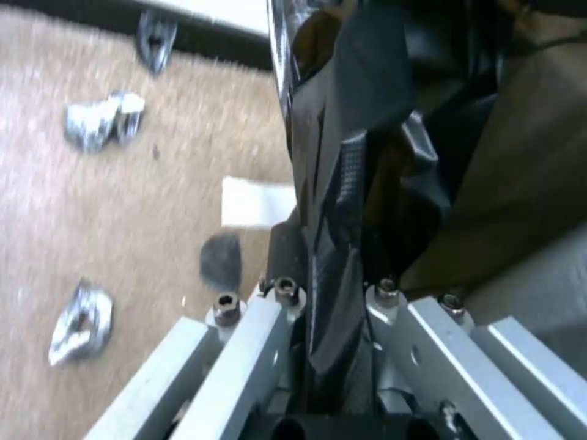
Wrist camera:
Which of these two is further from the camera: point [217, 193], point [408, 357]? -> Point [217, 193]
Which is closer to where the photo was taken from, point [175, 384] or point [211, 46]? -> Point [175, 384]
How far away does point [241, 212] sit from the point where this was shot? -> 40.4 centimetres
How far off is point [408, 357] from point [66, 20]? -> 53.0 centimetres
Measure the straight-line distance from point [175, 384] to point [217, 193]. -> 34.6 centimetres
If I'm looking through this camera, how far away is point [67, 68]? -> 39.4 centimetres
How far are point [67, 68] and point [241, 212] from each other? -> 27.3 centimetres
